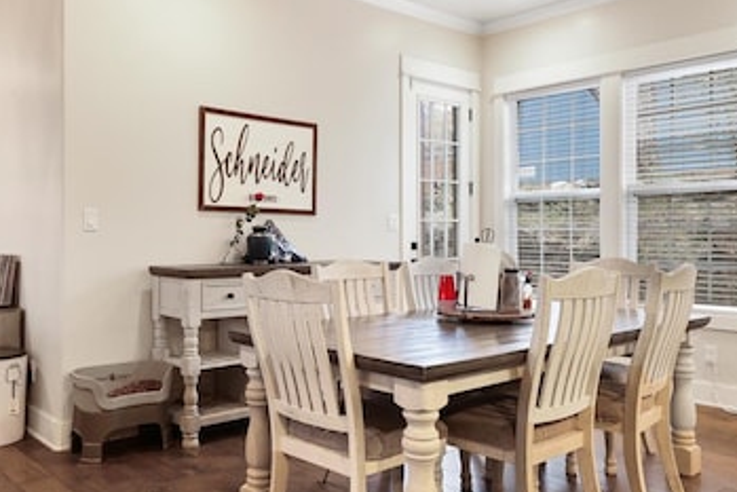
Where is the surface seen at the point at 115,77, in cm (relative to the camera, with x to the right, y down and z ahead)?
(-135, -90, 357)

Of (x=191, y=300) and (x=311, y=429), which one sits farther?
(x=191, y=300)

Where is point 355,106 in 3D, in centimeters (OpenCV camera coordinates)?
(-10, -98, 485)

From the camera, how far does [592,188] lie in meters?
5.23

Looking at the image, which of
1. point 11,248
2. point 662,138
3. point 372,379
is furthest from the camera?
point 662,138

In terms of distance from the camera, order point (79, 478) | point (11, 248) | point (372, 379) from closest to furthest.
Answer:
point (372, 379), point (79, 478), point (11, 248)

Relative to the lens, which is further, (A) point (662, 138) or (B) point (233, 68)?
(A) point (662, 138)

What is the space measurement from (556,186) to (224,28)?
2804mm

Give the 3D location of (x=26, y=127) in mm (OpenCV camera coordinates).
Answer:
(-1941, -670, 3767)

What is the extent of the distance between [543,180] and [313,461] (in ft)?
12.4

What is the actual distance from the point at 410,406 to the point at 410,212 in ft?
10.7

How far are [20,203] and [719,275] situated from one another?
4.33 meters

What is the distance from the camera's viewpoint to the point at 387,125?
16.6 feet

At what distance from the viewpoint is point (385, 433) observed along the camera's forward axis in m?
2.29

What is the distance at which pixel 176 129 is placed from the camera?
12.6ft

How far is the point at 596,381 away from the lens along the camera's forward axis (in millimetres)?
2544

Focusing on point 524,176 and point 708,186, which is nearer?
point 708,186

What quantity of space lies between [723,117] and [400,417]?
336cm

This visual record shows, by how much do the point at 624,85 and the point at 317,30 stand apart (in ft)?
7.19

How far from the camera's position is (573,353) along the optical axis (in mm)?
2365

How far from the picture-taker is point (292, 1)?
4435 mm

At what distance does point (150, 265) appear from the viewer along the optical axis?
3745 mm

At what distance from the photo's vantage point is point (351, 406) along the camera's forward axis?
2172 mm
